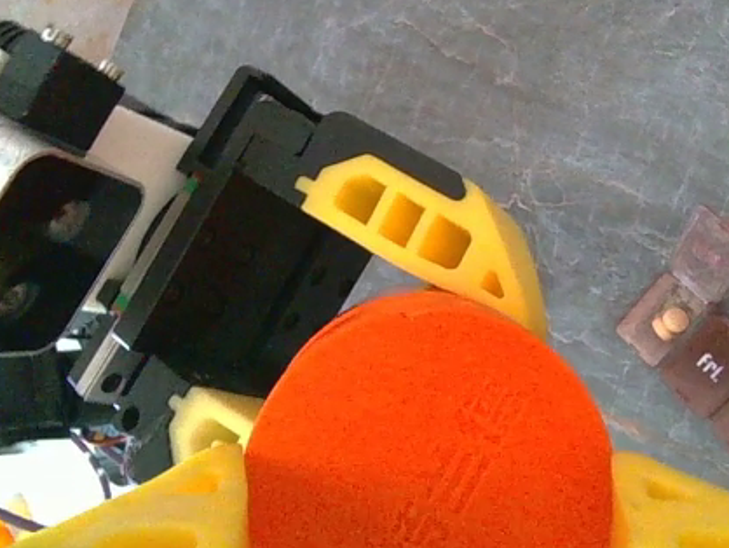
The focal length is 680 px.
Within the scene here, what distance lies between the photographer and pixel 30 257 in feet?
0.43

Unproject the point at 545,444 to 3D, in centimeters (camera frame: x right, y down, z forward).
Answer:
(2.3, 2.2, 8.7)

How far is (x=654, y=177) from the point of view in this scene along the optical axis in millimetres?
308

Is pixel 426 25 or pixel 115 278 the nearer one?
pixel 115 278

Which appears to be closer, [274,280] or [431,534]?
[431,534]

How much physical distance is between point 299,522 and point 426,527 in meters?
0.02

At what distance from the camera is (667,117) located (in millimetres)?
303

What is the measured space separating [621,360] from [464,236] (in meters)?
0.20

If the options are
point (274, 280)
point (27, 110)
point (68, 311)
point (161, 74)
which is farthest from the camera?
point (161, 74)

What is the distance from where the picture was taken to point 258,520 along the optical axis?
75 millimetres

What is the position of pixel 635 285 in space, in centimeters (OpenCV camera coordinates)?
(12.9, 0.6, 31.4)

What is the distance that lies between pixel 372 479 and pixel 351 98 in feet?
1.26

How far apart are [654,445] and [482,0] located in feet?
0.83

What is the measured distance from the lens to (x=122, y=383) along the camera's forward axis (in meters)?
0.18

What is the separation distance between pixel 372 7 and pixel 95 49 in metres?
0.41

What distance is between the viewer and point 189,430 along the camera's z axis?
6.43 inches

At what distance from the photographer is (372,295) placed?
427 mm

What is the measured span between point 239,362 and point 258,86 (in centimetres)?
7.7

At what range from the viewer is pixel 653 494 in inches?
3.08

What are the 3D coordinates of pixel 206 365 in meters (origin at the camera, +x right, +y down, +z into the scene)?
(-0.041, 0.024, 0.187)

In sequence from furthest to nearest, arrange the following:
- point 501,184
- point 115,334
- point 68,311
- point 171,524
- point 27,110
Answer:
point 501,184 > point 115,334 > point 68,311 > point 27,110 > point 171,524

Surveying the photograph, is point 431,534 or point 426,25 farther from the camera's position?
point 426,25

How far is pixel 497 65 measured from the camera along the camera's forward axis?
14.48 inches
